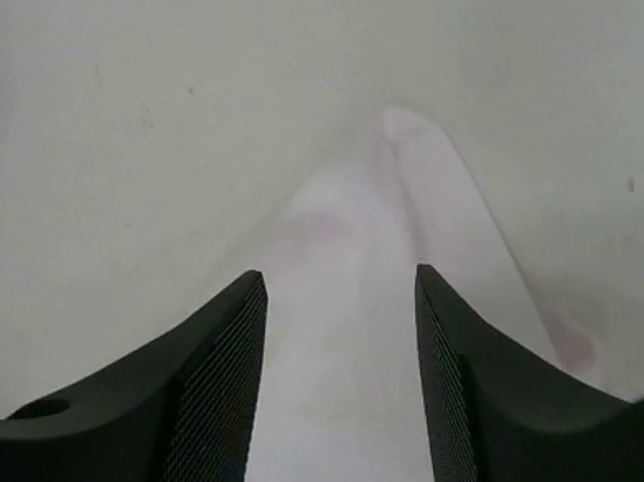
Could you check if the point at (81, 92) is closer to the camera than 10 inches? No.
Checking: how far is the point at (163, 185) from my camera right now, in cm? Estimated at 37.7 centimetres.
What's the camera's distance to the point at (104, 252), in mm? Maybe 420 millimetres.
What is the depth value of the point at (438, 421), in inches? 3.9 inches, roughly.
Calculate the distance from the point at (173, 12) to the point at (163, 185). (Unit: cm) 9.8 centimetres or so.
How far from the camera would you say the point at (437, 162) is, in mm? I'd say 264 millimetres.
